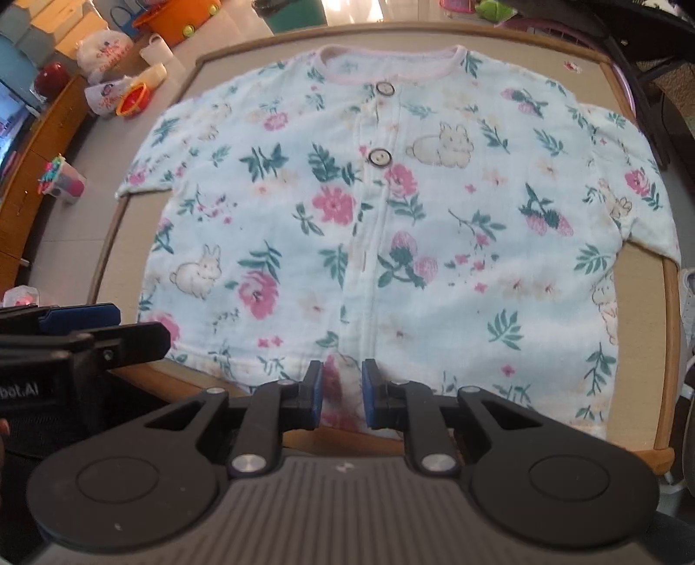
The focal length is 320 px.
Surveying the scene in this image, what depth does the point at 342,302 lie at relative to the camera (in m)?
0.179

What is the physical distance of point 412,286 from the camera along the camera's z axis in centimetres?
17.6

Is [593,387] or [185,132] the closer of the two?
[593,387]

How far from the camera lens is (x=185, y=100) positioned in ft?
0.985

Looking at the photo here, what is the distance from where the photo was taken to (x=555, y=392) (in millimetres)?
138

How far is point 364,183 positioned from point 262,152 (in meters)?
0.087

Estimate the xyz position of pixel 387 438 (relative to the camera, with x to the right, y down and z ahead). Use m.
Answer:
(0.023, 0.079, 0.159)

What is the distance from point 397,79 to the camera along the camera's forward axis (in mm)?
222

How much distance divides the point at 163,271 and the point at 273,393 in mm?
175

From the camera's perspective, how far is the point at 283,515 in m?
0.042

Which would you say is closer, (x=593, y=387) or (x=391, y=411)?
(x=391, y=411)

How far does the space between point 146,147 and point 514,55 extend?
1.265 feet

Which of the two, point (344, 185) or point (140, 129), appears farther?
point (140, 129)

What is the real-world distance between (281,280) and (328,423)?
89mm

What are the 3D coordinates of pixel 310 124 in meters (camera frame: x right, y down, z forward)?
(-0.025, -0.127, 0.223)

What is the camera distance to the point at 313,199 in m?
0.202

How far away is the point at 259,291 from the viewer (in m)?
0.196

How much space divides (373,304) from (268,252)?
0.074 m

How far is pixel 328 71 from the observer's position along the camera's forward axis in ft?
0.798

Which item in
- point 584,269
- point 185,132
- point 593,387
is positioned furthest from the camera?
point 185,132

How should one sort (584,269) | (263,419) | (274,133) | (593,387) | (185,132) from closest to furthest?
1. (263,419)
2. (593,387)
3. (584,269)
4. (274,133)
5. (185,132)

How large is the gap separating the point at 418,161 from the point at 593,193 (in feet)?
0.408

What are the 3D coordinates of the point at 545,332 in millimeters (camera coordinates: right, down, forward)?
(110, 22, 150)
